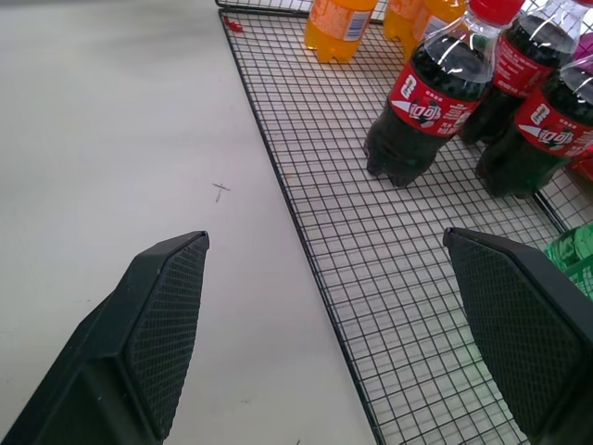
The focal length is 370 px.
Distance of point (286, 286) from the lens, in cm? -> 24.4 cm
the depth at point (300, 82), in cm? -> 36.6 cm
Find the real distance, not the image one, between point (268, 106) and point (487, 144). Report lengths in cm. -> 22.6 cm
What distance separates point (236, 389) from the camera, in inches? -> 7.9 in
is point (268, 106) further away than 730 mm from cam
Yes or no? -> No
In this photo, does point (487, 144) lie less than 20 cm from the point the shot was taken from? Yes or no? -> No
